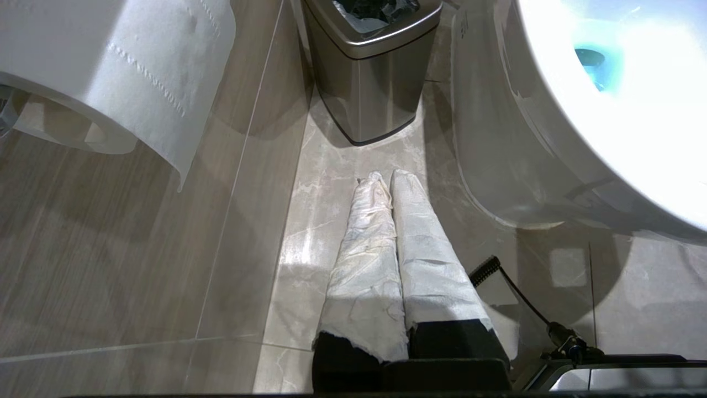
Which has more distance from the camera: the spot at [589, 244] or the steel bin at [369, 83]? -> the spot at [589, 244]
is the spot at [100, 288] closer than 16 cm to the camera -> no
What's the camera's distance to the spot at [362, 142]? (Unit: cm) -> 80.6 cm
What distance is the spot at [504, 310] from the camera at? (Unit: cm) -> 69.4 cm
